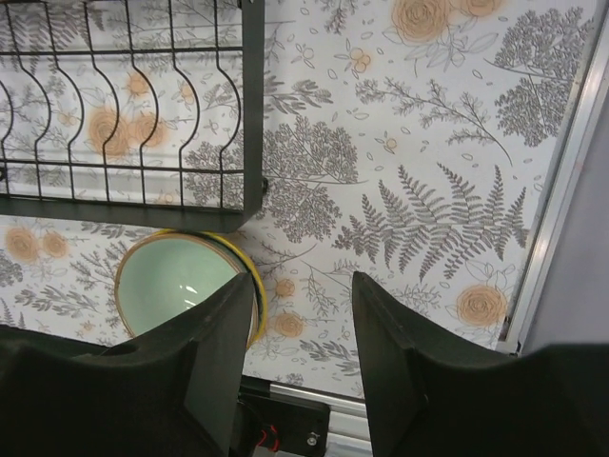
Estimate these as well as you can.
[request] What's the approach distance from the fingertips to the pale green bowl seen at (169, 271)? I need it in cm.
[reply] 9.5 centimeters
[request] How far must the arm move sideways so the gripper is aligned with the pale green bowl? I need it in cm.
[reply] left by 11.3 centimeters
